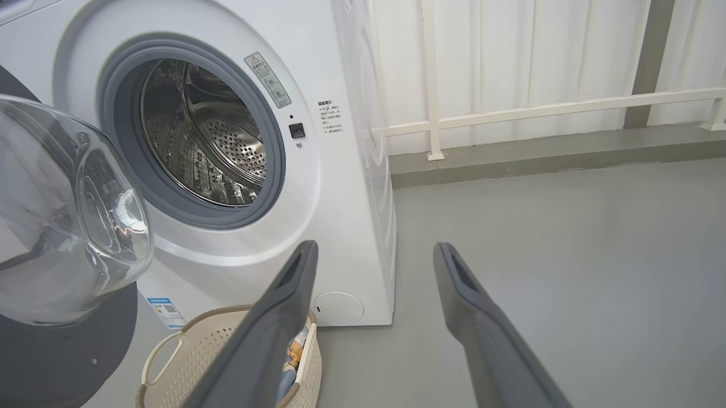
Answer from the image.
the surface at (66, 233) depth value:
12.7 in.
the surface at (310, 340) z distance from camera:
19.1 in.
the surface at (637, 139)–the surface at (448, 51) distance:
32.8 in.
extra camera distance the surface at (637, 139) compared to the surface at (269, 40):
29.1 in.
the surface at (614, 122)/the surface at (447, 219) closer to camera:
The surface at (447, 219).
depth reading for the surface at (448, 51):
44.5 in.
